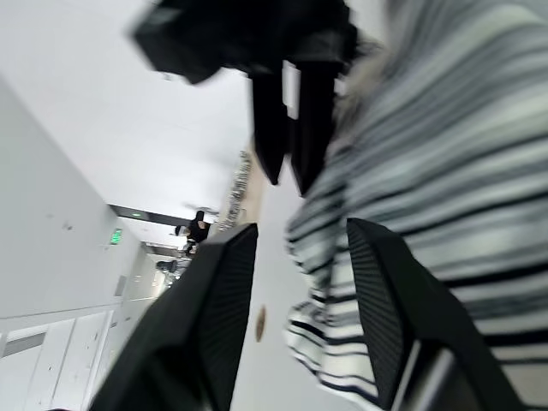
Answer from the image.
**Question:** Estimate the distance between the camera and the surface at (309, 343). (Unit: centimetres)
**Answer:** around 16.4 cm

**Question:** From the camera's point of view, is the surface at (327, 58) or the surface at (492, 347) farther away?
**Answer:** the surface at (327, 58)

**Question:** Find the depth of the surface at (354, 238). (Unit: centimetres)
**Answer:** around 9.3 cm

